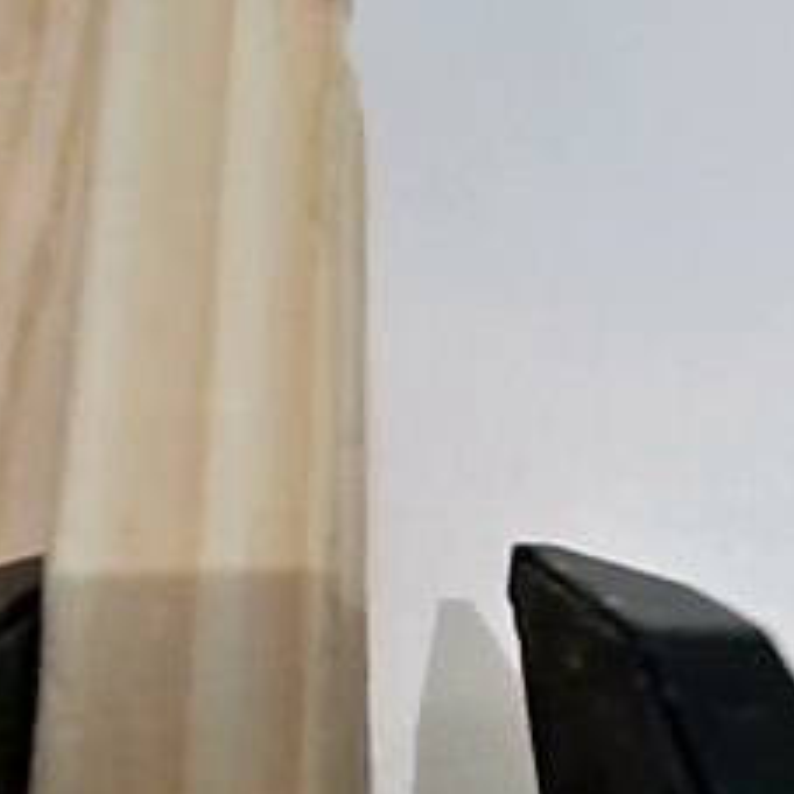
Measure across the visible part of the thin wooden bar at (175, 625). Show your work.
Physical size ≈ 2.4 cm
Endpoints: (47, 621), (361, 631)
Size in the image = √((361 - 47)² + (631 - 621)²) = 314 px
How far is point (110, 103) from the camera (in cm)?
10.1
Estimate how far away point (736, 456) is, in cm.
12.2
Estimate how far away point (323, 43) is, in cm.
10.2
